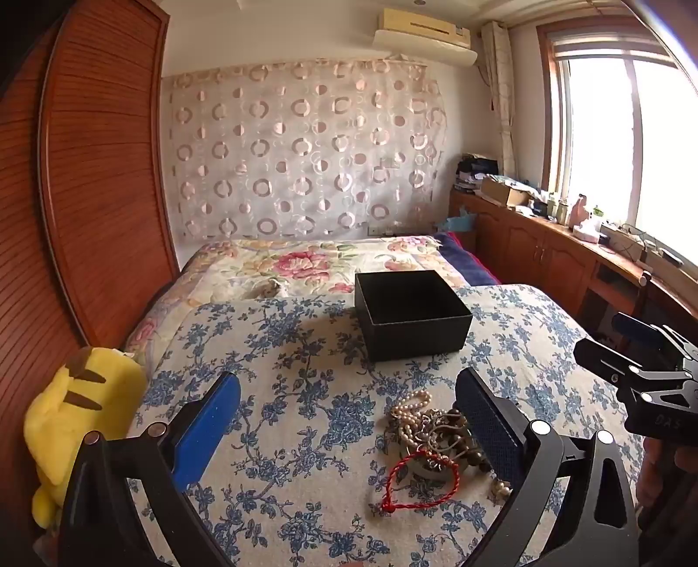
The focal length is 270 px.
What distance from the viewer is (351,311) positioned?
1.338 feet

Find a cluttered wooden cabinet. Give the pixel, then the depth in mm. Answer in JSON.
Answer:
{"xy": [545, 244], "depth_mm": 1228}

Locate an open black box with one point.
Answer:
[412, 321]

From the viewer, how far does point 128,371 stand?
1.373ft

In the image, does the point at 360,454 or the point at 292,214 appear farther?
the point at 292,214

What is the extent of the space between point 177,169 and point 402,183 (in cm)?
185.8

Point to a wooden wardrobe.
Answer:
(87, 196)

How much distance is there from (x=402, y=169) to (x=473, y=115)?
2.988ft

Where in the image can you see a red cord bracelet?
(419, 480)

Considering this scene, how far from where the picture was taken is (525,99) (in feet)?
4.444

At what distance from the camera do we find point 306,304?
1.393 ft

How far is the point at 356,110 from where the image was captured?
1.705 meters

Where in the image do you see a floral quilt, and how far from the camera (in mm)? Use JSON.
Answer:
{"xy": [314, 262], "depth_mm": 1263}

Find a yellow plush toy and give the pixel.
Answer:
(79, 419)

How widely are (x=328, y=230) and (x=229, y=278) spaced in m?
1.246

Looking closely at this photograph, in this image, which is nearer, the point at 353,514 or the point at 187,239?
the point at 353,514

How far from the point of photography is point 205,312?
15.72 inches

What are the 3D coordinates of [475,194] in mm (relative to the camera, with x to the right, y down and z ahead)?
(1022, -822, 1877)

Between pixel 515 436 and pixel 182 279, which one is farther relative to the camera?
pixel 182 279

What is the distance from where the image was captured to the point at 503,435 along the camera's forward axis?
0.210ft

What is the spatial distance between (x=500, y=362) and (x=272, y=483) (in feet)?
0.983

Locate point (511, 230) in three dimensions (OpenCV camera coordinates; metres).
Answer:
(1.080, -0.445, 1.513)

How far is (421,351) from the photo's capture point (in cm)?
31.5
